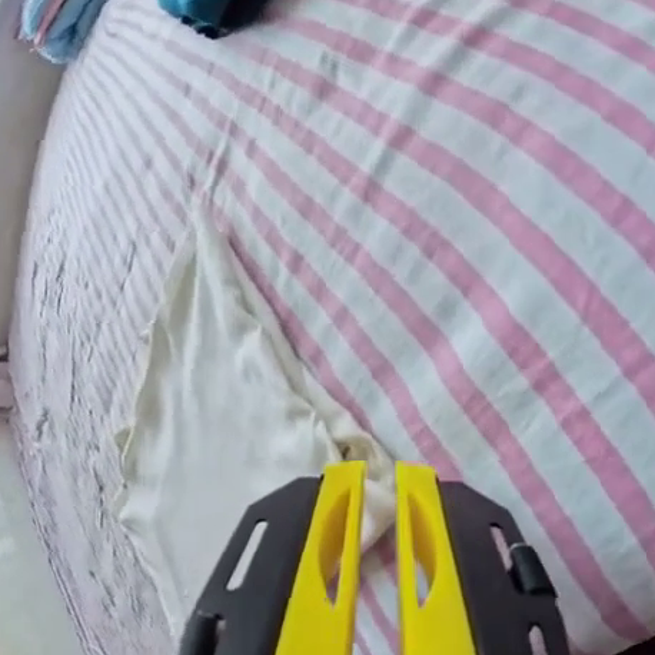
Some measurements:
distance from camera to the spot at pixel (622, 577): 11.4 centimeters
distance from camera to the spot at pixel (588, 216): 14.1 centimeters
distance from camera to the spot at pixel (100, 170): 62.3 centimeters
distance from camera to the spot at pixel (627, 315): 12.8 centimeters
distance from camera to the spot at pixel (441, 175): 19.2 centimeters
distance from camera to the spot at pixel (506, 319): 16.6 centimeters
